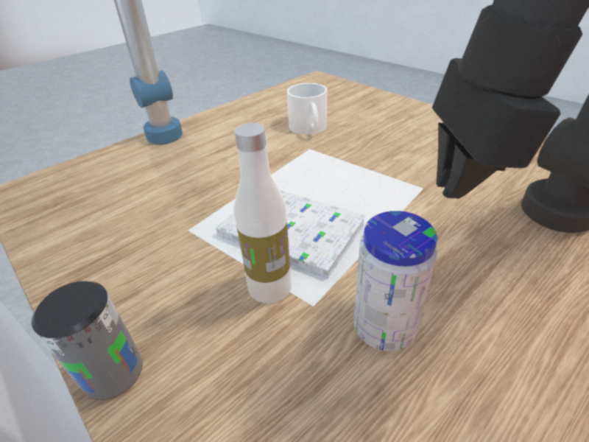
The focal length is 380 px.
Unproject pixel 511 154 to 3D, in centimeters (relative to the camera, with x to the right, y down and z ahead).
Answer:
(16.9, -5.2, 29.6)

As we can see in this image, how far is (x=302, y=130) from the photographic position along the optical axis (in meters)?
0.863

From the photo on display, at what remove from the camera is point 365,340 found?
43.8cm

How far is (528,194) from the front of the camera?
60.0 cm

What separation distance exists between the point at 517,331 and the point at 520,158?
9.79 inches

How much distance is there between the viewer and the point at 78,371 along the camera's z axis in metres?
0.367

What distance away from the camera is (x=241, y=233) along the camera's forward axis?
1.424ft

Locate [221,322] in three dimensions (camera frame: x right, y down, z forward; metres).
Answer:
(-0.092, 0.127, 0.479)

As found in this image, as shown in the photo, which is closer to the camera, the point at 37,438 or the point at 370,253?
the point at 370,253

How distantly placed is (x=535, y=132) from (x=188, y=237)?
19.09 inches

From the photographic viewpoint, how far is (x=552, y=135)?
544 millimetres

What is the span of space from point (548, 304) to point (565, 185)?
192mm

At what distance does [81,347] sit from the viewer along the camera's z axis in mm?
348

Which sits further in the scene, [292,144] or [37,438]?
[292,144]

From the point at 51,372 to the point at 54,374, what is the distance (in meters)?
0.025

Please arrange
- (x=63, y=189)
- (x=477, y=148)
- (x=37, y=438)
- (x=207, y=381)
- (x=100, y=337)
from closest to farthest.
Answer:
(x=477, y=148)
(x=100, y=337)
(x=207, y=381)
(x=37, y=438)
(x=63, y=189)

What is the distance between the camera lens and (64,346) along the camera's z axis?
341mm
